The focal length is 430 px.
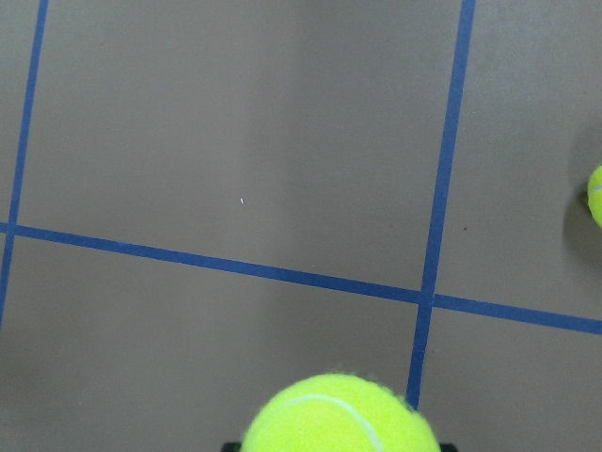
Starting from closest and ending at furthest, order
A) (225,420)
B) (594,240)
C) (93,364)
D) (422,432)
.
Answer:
(422,432)
(594,240)
(225,420)
(93,364)

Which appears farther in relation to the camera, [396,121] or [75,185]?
[75,185]

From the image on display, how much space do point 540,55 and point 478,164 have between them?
0.306ft

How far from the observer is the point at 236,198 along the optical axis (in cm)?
37.5

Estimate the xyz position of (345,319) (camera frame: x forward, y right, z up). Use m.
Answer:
(0.349, 0.036, -0.077)

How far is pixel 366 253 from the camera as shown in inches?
13.70

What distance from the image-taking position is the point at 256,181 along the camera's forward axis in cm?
37.2

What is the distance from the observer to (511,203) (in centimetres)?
32.6

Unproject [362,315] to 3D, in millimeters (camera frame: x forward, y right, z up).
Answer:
(346, 49, -73)

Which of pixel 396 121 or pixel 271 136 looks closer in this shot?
pixel 396 121

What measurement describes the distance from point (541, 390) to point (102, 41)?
479mm

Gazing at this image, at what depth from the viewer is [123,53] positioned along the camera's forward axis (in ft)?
1.337

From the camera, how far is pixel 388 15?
353 mm

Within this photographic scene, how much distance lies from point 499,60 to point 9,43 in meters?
0.464

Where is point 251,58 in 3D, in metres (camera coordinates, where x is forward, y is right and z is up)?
(0.378, -0.043, 0.144)

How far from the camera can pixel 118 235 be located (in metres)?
0.399

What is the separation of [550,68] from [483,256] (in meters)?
0.150

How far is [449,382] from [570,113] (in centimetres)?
22.0

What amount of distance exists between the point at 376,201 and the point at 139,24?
27.7 cm

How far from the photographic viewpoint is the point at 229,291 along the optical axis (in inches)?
14.67

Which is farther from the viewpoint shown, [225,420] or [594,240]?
[225,420]

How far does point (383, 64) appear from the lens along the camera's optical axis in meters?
0.352

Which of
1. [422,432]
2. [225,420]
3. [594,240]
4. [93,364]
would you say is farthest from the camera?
[93,364]
